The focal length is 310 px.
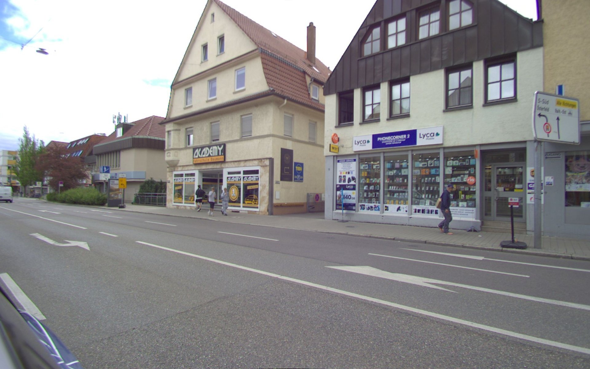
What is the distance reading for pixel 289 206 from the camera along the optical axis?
19474 mm

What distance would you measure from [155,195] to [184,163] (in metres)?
12.7

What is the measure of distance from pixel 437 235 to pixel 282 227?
616 centimetres

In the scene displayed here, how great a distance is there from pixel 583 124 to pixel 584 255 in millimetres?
3498

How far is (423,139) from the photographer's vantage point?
12.5 metres

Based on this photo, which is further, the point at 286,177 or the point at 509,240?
the point at 286,177

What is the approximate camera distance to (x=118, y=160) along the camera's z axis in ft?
137

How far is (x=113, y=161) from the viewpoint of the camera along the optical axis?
4243cm

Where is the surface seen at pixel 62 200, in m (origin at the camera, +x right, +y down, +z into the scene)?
(-27.48, 2.03, 37.00)

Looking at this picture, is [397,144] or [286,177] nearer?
[397,144]

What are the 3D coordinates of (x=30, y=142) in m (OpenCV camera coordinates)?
(-63.00, -9.53, 74.22)

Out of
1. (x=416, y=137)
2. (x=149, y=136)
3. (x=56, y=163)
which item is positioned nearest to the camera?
(x=416, y=137)

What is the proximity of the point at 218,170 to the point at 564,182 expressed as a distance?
18.3 metres

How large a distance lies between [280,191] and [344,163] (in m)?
5.09

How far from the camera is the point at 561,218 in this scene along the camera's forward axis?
9.82 metres

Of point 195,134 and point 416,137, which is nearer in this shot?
point 416,137

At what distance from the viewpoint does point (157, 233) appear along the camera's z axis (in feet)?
35.1

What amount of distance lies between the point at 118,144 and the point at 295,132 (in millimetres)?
31313

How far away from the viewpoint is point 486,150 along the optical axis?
11650 millimetres

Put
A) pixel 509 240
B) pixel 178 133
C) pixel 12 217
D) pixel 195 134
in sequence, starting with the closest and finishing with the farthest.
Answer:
1. pixel 509 240
2. pixel 12 217
3. pixel 195 134
4. pixel 178 133

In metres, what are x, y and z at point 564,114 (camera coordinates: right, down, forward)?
(7.35, -1.79, 8.23)

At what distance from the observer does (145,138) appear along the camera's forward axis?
1510 inches

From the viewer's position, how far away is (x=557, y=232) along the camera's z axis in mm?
9860
